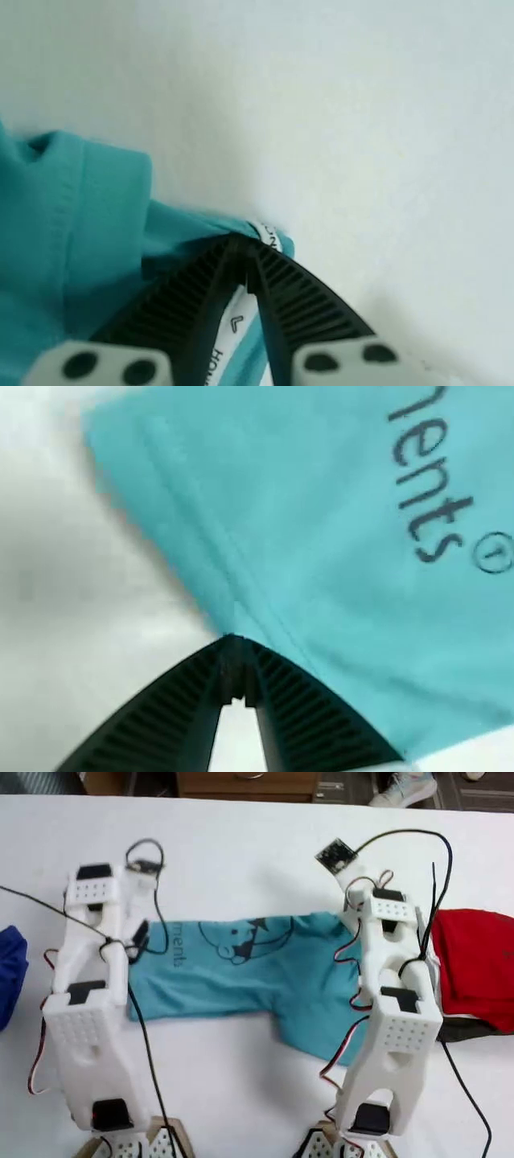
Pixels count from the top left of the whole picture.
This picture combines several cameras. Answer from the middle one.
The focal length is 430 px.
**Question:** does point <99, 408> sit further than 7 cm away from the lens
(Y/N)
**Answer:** Y

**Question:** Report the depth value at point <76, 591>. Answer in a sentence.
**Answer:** Point <76, 591> appears at a camera distance of 13.2 cm.

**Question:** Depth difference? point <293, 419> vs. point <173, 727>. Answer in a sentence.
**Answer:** Taking point <173, 727> as the reference, point <293, 419> is farther away by 2.6 cm.

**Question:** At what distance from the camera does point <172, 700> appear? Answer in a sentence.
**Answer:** The depth of point <172, 700> is 10.1 cm.

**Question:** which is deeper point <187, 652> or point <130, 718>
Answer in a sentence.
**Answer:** Comparing point <187, 652> with point <130, 718>, the object at greater depth is point <187, 652>.

